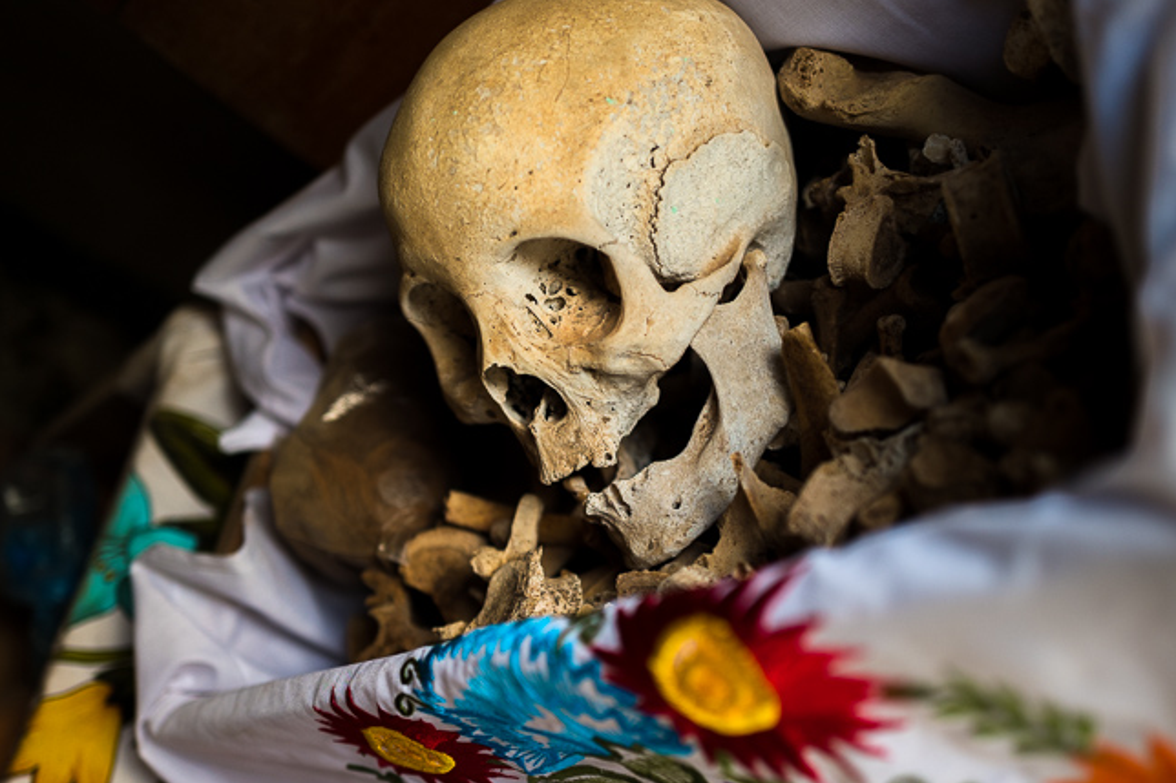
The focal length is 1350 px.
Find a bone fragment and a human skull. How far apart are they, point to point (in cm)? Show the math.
Bone fragment: pixel (941, 114), depth: about 49.1 cm
Human skull: pixel (598, 234), depth: about 45.0 cm
Difference in the image plane: about 13.7 cm
Depth difference = 49.1 - 45.0 = 4.1 cm
Straight-line distance = sqrt(difference in the image plane^2 + depth difference^2) = sqrt(13.7^2 + 4.1^2) = 14.3 cm
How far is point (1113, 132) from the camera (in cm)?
34.2
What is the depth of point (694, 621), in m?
0.363
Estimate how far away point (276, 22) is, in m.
0.666
